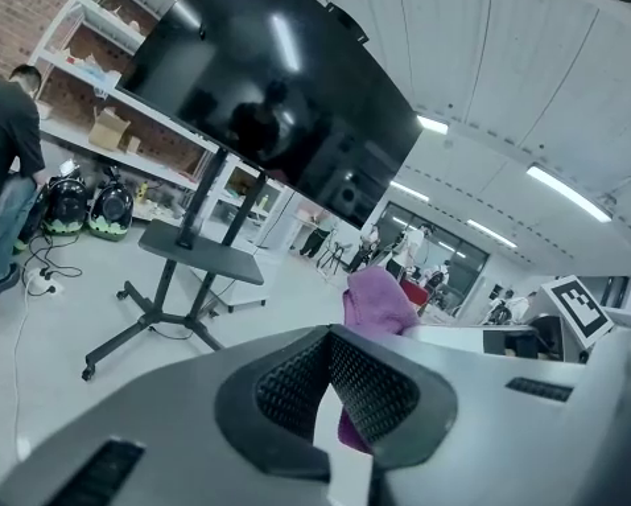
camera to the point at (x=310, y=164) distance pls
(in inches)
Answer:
Estimated at 30.6 inches.
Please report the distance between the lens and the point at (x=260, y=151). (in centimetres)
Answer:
It's 67.3 centimetres away.
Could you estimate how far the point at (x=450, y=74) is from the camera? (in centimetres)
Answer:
Close to 127.4 centimetres.
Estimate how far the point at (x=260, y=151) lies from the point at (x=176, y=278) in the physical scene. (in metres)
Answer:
Estimated: 1.261 metres.
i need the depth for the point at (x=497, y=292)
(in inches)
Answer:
Close to 160.3 inches.
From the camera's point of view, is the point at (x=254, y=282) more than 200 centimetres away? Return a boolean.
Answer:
False
